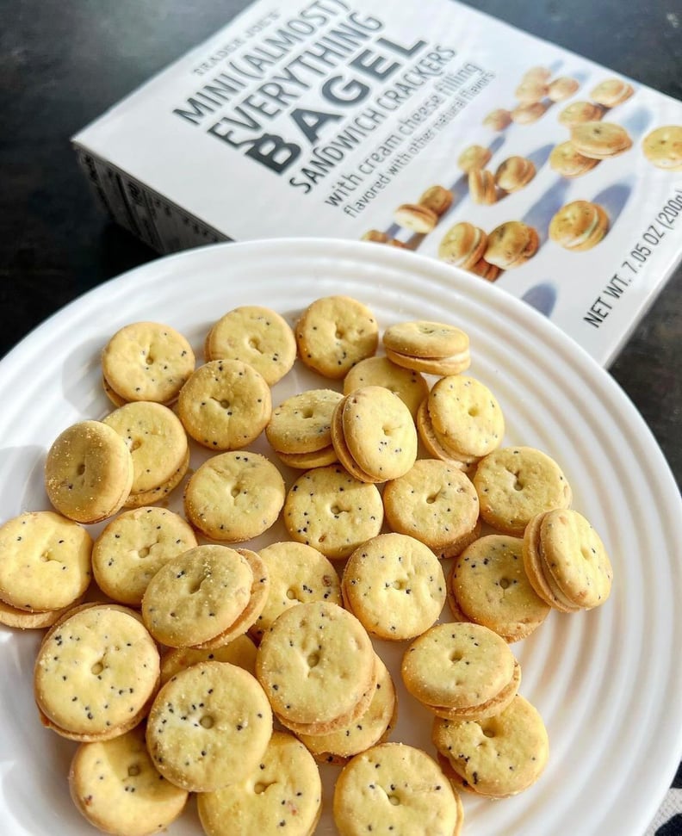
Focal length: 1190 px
Measured from the camera, the pale yellow cracker at pixel (96, 673) is 25 centimeters away.
In the real scene, the pale yellow cracker at pixel (96, 673) and pixel (517, 548) are separated by 10 centimeters, point to point.
From the look of it, pixel (86, 677) is 25 centimeters from the camera.
The estimated depth of pixel (517, 548) from the camera is 27 centimeters.
Pixel (210, 661) appears at a camera distance of 25 centimeters.
Pixel (142, 442) sits 28 centimeters from the camera.
The estimated distance from pixel (86, 677) to pixel (142, 442) is 6 centimeters.
